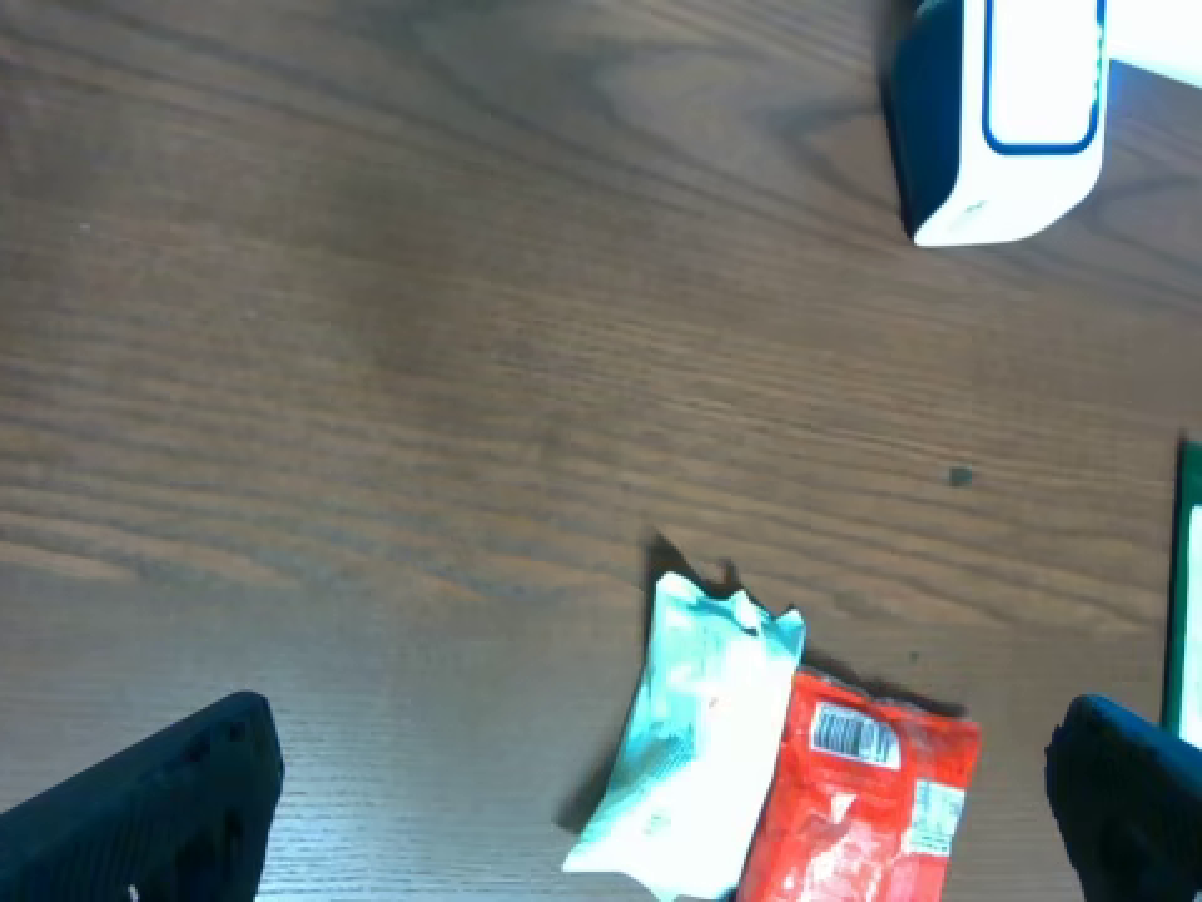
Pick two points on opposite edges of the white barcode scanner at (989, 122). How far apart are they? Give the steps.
True span ≈ 10.4 cm
Opposite edges: (890, 122), (1103, 122)
Span in the image = 1103 − 890 = 213 px
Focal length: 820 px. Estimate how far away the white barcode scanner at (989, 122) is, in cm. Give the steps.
Distance = focal length × true span ÷ span in the image = 820 × 10.4 ÷ 213 = 40.0 cm
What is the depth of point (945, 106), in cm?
39.2
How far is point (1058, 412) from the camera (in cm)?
45.9
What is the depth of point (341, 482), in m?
0.337
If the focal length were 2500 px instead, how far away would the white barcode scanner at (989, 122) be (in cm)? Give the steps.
Distance = focal length × true span ÷ span in the image = 2500 × 10.4 ÷ 213 = 122.1 cm
